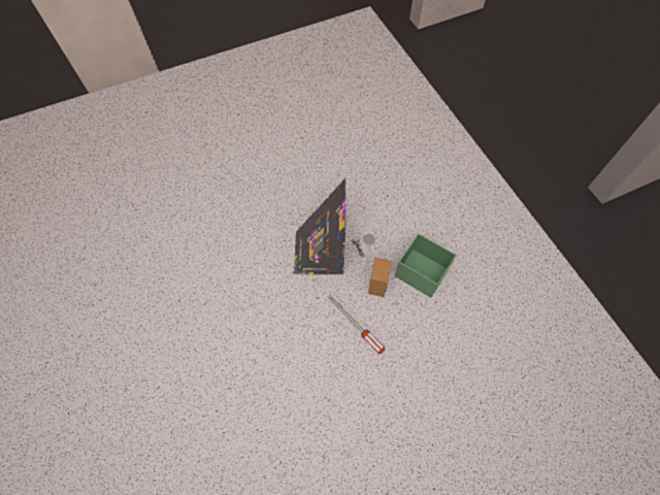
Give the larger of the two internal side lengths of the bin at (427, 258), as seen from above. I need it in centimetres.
7 cm
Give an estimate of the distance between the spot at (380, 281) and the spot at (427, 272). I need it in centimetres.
12 cm
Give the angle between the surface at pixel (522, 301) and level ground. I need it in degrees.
0 degrees
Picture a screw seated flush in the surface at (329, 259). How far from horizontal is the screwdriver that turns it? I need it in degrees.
0 degrees
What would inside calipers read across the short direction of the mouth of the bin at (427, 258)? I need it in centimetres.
6 cm
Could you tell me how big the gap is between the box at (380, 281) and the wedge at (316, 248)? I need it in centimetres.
5 cm
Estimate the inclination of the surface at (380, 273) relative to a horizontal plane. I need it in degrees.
0 degrees
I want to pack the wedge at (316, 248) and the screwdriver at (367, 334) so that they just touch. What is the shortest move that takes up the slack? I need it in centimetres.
4 cm
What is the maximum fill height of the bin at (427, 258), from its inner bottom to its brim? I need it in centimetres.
6 cm
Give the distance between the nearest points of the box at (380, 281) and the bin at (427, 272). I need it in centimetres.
1 cm
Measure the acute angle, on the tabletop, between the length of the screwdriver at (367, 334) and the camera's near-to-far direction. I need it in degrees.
41 degrees
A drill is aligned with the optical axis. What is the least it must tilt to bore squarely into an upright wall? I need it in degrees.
63 degrees
